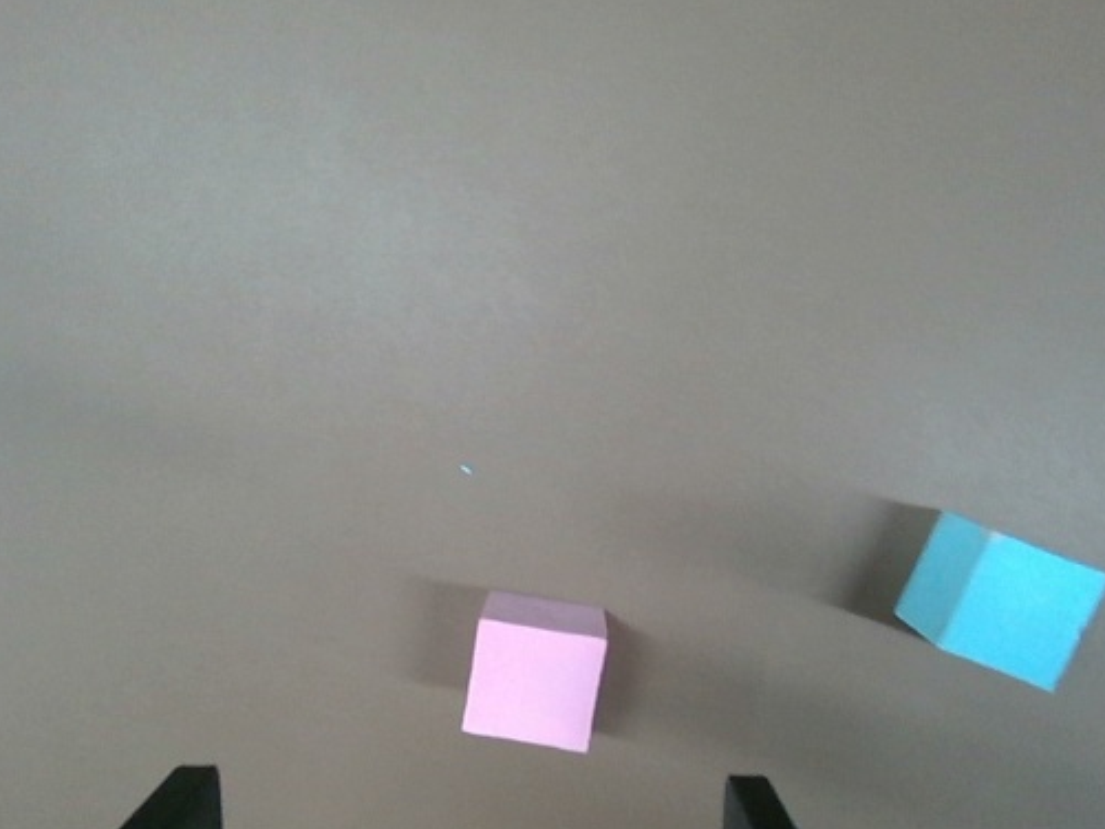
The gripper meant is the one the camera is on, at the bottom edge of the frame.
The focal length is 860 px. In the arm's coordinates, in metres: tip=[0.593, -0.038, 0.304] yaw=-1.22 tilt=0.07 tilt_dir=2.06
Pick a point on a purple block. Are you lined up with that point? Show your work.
Purple block: at (537, 660)
Going straight down, the gripper lands at: (545, 552)
Gap right in the picture: about -0.004 m
Gap up in the picture: about -0.045 m
Picture right, in the arm's axes = (cos(yaw), sin(yaw)) = (cos(-1.22), sin(-1.22)) = (0.344, -0.939)
Picture up, in the arm's axes = (-sin(yaw), cos(yaw)) = (0.939, 0.344)
Move = gap right * picture right + gap up * picture up = -0.004 * (0.344, -0.939) + (-0.045) * (0.939, 0.344) = (-0.044, -0.012) m
Goal = tip + move = (0.593, -0.038) + (-0.044, -0.012) = (0.549, -0.050) m
Length of the move = sqrt((-0.044)^2 + (-0.012)^2) = 0.046 m
Lined up (within 0.02 m)? 0.046 >= 0.02, so no
